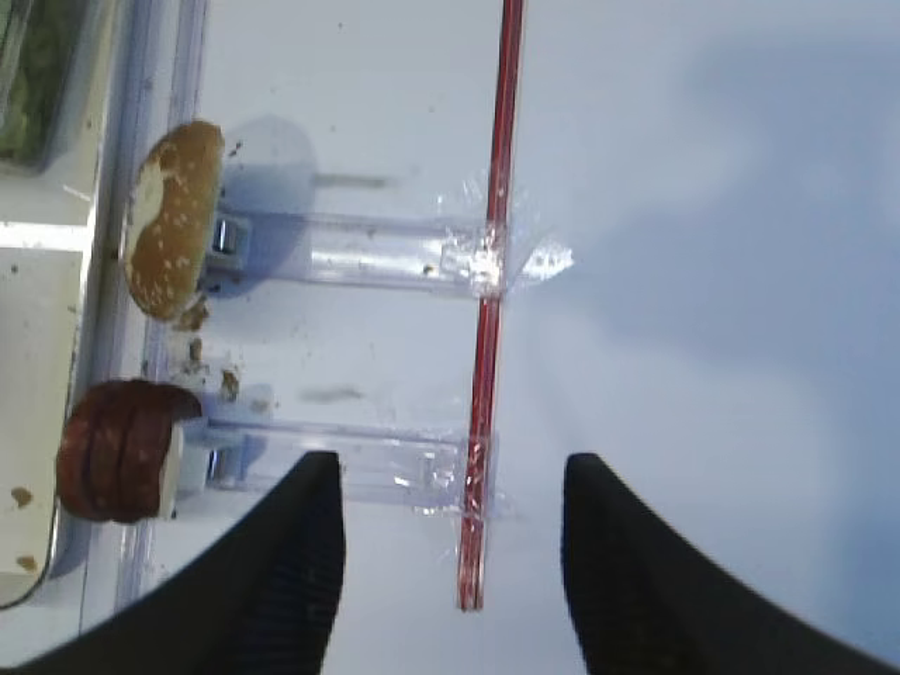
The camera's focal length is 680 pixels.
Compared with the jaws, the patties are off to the left.
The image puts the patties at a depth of 28.6 cm.
